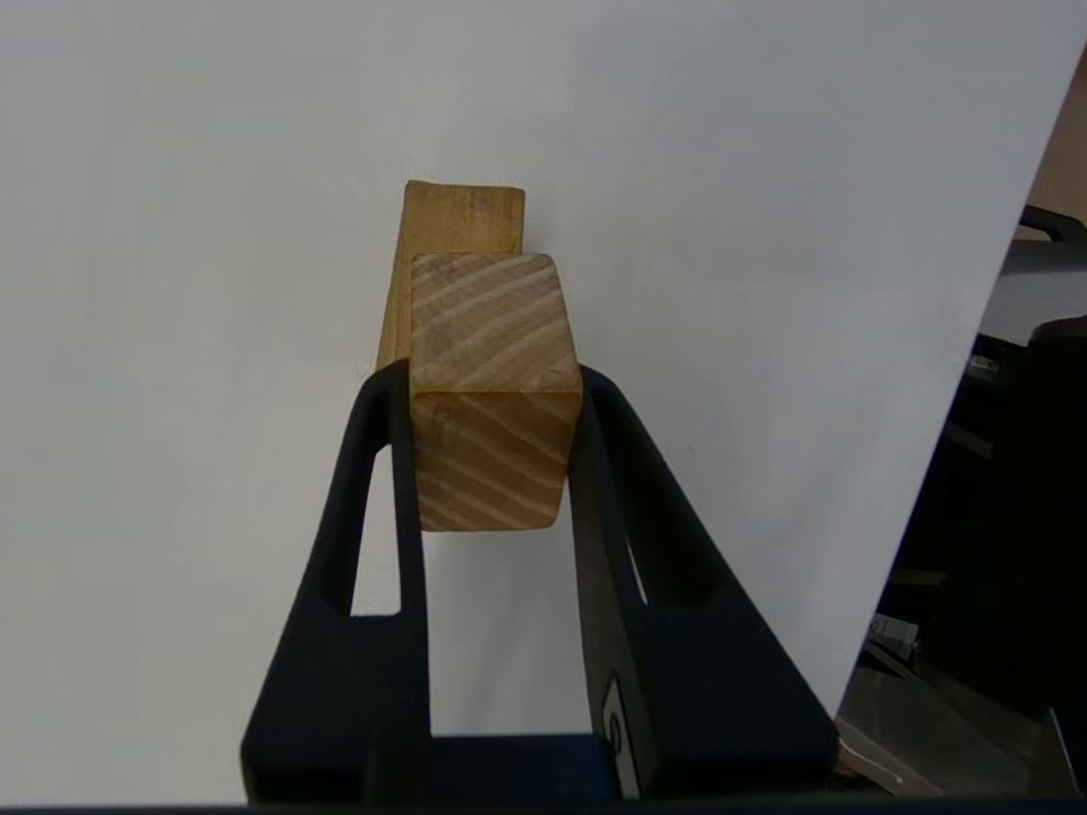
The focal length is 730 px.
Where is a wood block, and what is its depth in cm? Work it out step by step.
Location: (522, 417)
Opposite edges: (410, 392), (581, 392)
Span in the image = 581 − 410 = 171 px
True span ≈ 2.5 cm
Distance = focal length × true span ÷ span in the image = 730 × 2.5 ÷ 171 = 10.7 cm
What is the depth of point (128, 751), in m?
0.232
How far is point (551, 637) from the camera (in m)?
0.221
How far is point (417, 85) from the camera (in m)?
0.214
